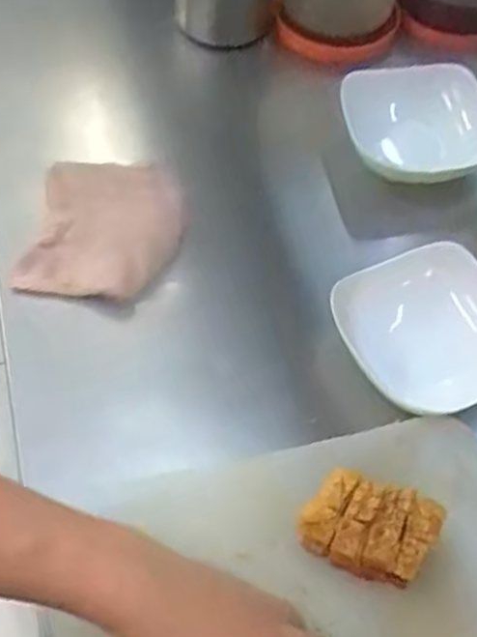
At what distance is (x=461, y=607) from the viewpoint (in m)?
0.509

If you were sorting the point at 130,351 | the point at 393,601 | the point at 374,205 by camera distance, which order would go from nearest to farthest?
the point at 393,601
the point at 130,351
the point at 374,205

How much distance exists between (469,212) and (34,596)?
0.558 metres

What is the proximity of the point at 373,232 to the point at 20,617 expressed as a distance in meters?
0.948

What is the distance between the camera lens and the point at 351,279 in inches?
25.92

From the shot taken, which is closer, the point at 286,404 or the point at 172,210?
the point at 286,404

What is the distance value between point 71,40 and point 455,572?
99.1 cm

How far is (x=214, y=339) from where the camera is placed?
67.0 cm

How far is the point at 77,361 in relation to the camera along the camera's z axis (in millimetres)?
661

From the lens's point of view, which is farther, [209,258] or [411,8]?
[411,8]

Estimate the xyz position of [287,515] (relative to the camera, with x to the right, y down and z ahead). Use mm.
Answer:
(36, 144, 543)

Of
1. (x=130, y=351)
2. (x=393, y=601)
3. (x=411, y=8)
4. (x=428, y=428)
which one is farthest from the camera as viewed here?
(x=411, y=8)

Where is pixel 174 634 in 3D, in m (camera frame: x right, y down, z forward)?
(-0.034, 0.168, 0.390)

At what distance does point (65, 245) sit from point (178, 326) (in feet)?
0.418

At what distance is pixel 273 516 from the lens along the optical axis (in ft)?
1.779

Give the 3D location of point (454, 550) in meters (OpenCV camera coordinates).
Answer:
(0.160, 0.172, 0.546)

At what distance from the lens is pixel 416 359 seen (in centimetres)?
62.0

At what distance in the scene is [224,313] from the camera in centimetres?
68.0

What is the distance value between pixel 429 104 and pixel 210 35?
0.874 feet

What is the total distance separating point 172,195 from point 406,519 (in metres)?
0.378

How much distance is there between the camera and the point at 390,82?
80.5 cm

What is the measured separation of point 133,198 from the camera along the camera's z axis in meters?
0.715

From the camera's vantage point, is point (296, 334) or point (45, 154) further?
point (45, 154)
